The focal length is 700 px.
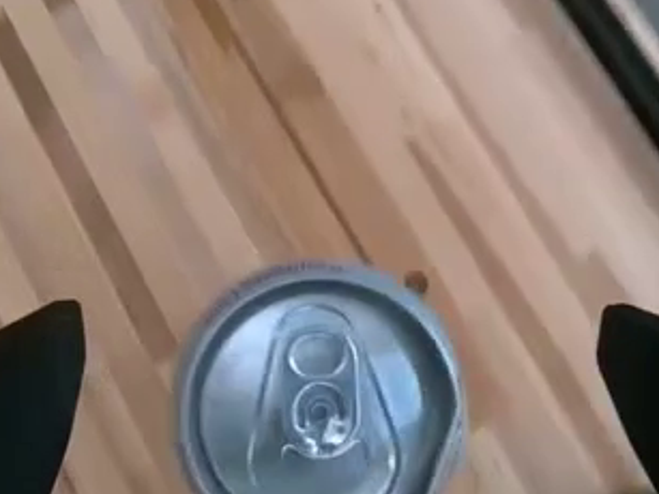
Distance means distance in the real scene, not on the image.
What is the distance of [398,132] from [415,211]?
0.175 feet

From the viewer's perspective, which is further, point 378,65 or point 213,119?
point 378,65

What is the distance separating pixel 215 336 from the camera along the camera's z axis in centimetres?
13.8

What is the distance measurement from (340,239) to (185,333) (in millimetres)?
68

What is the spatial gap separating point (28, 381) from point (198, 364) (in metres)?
0.055

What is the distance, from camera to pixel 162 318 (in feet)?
0.842

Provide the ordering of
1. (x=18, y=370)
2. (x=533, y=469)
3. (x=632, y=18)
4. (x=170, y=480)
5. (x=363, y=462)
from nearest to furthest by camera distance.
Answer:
(x=18, y=370), (x=363, y=462), (x=170, y=480), (x=533, y=469), (x=632, y=18)

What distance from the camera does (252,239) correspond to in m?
0.264

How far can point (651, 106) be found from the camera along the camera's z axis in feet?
1.474

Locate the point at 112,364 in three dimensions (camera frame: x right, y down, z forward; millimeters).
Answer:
(-80, 43, 254)

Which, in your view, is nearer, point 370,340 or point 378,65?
point 370,340

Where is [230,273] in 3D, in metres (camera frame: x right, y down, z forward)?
(-0.037, 0.010, 0.262)

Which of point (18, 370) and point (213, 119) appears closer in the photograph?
point (18, 370)

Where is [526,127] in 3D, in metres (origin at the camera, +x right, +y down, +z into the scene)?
(0.128, -0.078, 0.455)

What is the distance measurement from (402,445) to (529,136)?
355 mm

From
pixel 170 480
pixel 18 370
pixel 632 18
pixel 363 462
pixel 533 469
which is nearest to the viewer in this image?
pixel 18 370

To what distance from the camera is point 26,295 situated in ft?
0.846

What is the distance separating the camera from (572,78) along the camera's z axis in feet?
1.513

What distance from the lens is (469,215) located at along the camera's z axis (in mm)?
445

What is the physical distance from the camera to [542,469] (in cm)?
42.3

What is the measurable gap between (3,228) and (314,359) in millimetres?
177

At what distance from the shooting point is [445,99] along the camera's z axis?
0.456m

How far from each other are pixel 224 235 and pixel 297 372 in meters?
0.135
